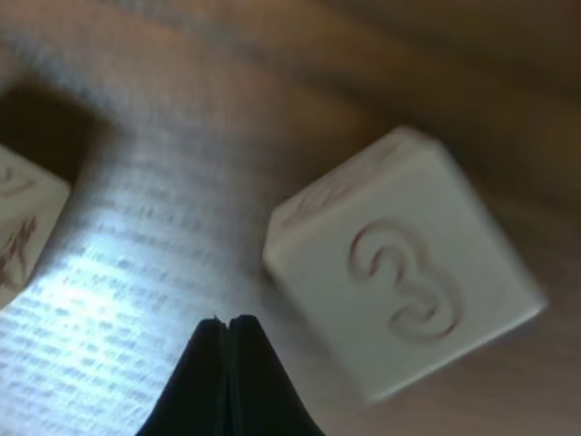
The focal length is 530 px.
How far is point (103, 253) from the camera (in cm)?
11.6
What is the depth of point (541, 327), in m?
0.11
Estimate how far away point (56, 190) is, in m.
0.11
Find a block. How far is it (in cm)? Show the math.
Location: (394, 263)
Edge pixels: (311, 324), (483, 209)
Span in pixels = √((483 - 311)² + (324 - 209)²) = 207 px
Actual span ≈ 3.0 cm
Depth = focal length · actual span / span in pixels = 530 · 3.0 / 207 = 7.7 cm
